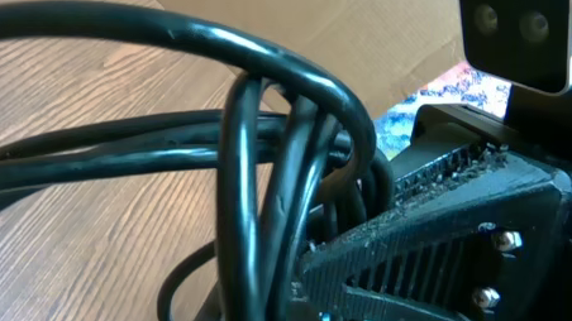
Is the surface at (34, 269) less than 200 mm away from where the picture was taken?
nope
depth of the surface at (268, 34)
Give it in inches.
31.6 in
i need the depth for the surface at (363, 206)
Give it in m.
0.123 m
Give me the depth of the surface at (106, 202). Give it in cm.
50.7 cm
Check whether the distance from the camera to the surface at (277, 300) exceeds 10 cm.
nope
